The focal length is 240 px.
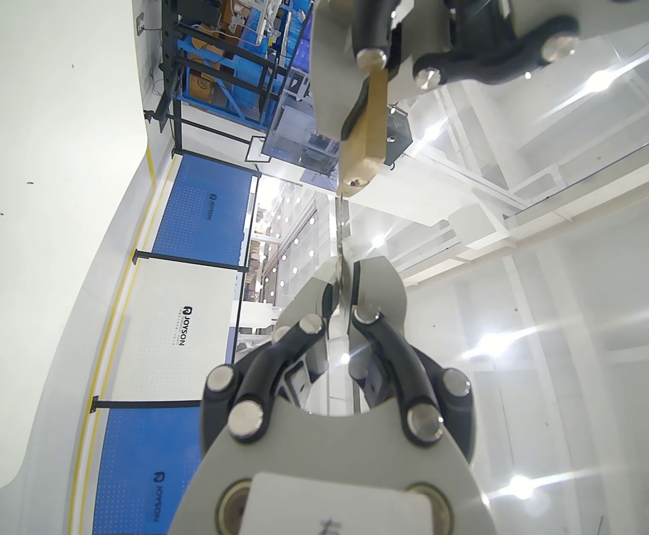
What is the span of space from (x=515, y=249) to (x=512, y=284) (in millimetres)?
568

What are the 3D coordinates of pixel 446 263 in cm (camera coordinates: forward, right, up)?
(459.7, 221.4, -14.4)

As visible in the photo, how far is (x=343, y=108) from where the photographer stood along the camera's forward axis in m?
0.088

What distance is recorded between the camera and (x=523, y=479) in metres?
3.410

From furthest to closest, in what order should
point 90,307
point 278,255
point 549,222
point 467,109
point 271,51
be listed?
point 278,255 → point 467,109 → point 549,222 → point 271,51 → point 90,307

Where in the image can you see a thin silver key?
(339,238)

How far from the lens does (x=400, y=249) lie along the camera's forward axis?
5810mm

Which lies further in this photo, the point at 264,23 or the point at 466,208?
the point at 466,208

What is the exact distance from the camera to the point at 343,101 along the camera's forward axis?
0.280 ft

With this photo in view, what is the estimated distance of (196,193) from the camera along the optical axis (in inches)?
108.96

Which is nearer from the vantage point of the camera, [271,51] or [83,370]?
[83,370]

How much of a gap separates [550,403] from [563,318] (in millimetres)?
1251

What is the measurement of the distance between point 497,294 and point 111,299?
529.9cm

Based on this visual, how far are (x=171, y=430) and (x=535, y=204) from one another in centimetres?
516.8

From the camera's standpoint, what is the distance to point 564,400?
3.186 m

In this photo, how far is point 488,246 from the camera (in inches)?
158.17

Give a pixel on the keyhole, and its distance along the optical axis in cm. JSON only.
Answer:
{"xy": [352, 181], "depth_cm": 10.5}

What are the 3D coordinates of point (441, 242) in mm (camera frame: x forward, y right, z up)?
(4845, 2231, 273)

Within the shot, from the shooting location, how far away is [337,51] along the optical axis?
2.86 inches
